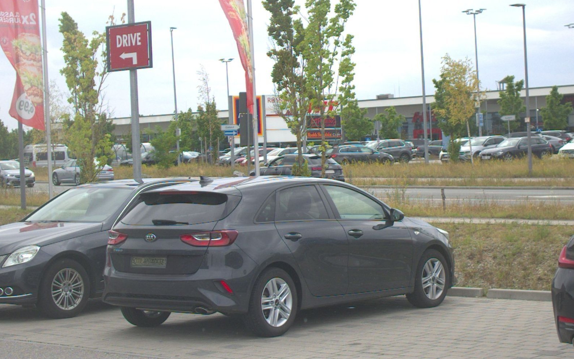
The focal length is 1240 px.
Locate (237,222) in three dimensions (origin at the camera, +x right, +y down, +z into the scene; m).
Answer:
(-0.44, 0.39, 11.10)

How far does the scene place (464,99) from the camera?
56.1 metres

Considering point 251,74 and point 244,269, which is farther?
point 251,74

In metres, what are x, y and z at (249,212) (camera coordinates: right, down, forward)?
(-0.34, 0.29, 11.22)

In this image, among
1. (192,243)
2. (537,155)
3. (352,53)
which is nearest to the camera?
(192,243)

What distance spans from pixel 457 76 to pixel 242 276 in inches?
1836

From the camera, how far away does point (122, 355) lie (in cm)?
1067

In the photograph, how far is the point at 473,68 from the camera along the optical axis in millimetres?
56275

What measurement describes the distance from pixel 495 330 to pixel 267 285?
2.20 metres

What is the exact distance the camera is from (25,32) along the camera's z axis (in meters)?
28.7

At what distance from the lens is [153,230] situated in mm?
11376

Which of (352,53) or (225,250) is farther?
(352,53)

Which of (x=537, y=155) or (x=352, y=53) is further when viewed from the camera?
(x=537, y=155)

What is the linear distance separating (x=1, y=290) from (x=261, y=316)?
331 cm

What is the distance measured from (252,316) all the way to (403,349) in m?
1.39

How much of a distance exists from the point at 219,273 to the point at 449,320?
109 inches

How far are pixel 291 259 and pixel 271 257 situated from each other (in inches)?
12.4

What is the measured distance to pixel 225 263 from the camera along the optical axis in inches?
427

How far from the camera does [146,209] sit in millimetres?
11812

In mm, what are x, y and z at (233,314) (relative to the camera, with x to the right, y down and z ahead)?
(-467, 1177, 10930)

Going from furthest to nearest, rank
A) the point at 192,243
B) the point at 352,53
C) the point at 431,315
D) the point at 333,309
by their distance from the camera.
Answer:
the point at 352,53 → the point at 431,315 → the point at 333,309 → the point at 192,243

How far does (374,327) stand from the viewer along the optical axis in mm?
12031

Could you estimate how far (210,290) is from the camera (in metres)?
10.9
